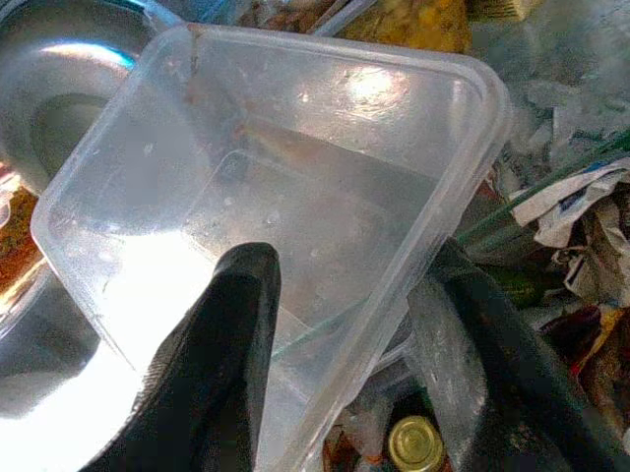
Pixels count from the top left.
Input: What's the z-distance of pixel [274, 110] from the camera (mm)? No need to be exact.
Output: 207 millimeters
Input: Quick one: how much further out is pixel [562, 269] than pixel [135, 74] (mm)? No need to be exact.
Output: 37 millimeters
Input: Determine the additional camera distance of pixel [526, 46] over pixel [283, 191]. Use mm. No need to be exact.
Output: 37 millimeters
